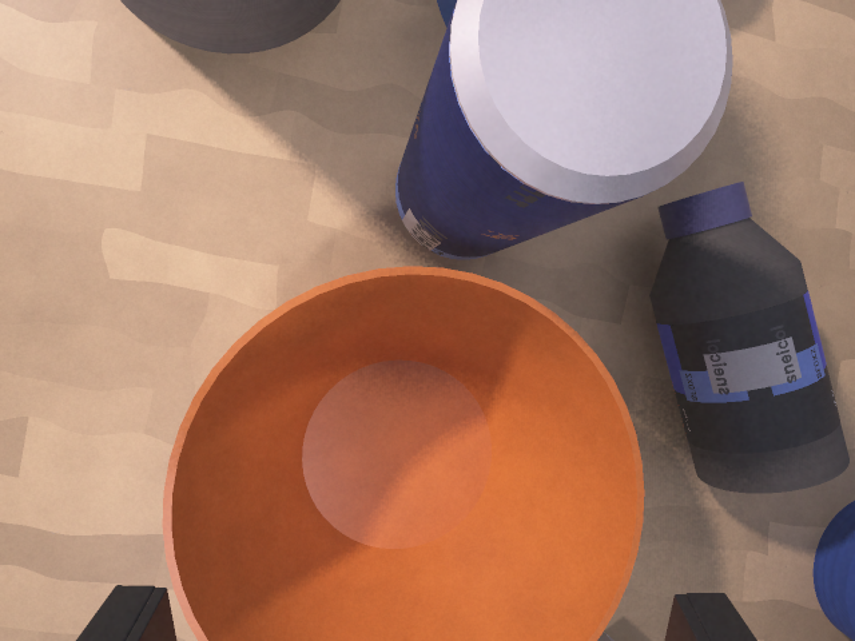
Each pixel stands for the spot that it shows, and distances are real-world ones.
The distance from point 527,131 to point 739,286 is 132 mm.
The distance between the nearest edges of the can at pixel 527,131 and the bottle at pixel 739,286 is 46 mm.
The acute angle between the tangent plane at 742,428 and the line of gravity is 45°.
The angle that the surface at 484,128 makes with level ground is 46°.
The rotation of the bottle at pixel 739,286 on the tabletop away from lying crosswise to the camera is 74°.
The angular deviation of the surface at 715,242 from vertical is 48°.
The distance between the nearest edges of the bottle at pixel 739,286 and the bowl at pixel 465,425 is 47 mm.
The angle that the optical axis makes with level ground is 82°.
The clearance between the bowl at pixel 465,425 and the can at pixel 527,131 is 10 mm.
